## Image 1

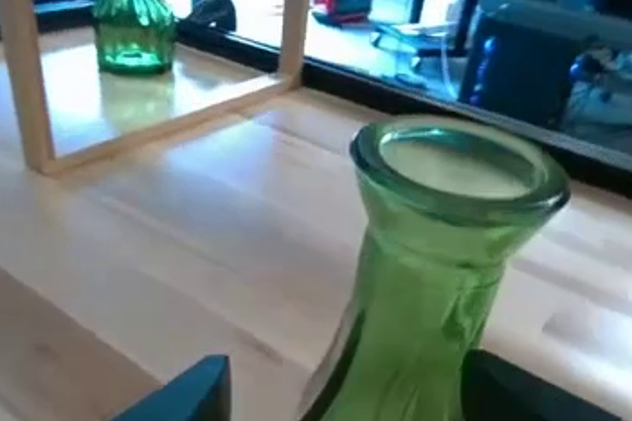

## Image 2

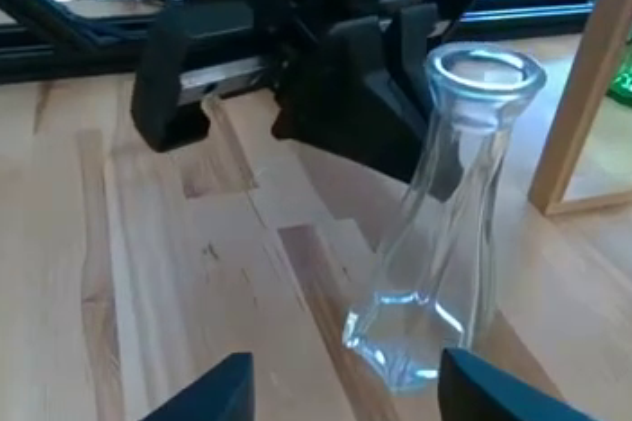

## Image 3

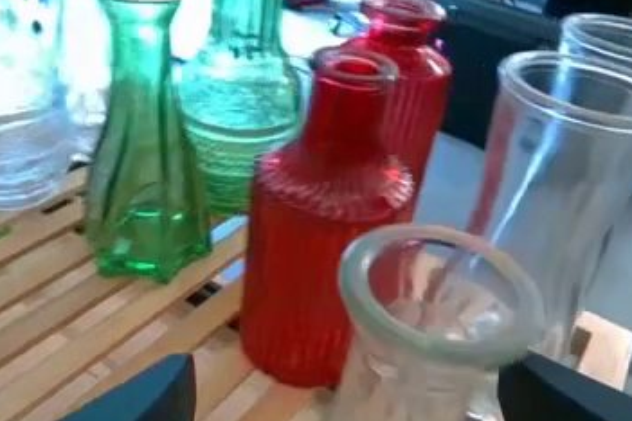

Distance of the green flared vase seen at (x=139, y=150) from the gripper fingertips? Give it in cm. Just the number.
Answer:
18
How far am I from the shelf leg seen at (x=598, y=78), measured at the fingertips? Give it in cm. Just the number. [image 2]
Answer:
25
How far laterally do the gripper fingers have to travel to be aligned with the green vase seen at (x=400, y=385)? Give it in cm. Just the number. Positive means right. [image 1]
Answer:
+1
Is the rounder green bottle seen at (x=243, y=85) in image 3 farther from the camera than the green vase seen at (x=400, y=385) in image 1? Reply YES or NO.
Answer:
YES
